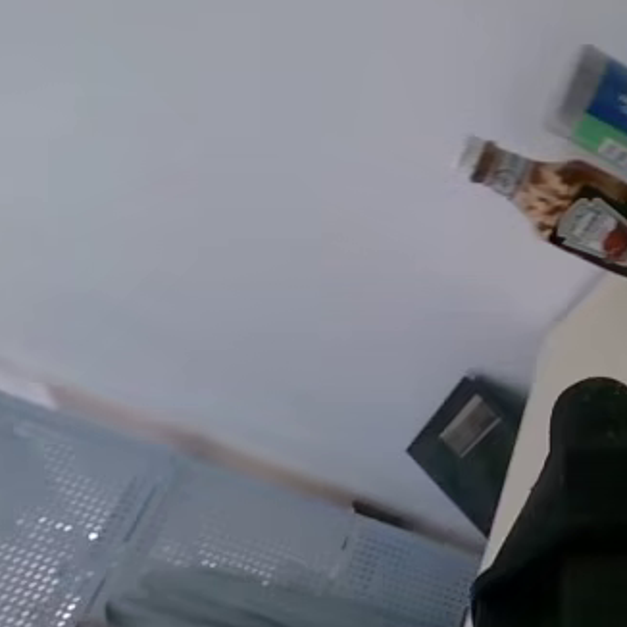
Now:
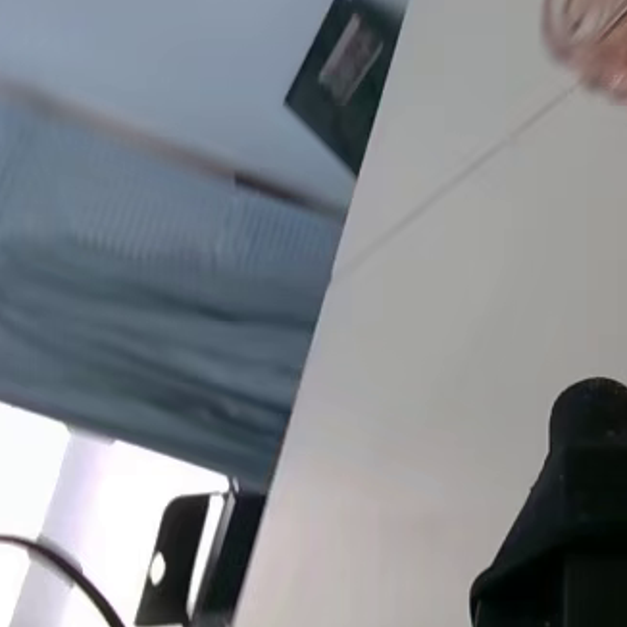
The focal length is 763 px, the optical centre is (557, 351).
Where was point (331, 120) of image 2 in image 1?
[450, 470]
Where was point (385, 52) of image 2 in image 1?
[505, 425]
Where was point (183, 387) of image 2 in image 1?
out of view
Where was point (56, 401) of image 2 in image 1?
out of view
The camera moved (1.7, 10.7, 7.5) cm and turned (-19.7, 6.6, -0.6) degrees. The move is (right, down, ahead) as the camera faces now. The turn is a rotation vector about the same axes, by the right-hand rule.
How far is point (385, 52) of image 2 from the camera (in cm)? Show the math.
In image 1: (505, 425)
Lens distortion: small
Without the rotation = (505, 425) rotated by (19.7, -6.6, 0.6) degrees = (413, 156)
Parallax in y = 156 - 52 = 104 px
Pixels from centre = 156 - 351 = -195 px
Depth = (focal length * move down - pixels from centre * move ahead) / parallax = (763 * 10.7 - (-195) * 7.5) / 104 = (8164.1 - (-1462.5)) / 104 = 9626.6 / 104 = 92.6 cm
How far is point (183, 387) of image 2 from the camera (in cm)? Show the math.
In image 1: out of view, so can't triangulate
Depth: about 126.6 cm
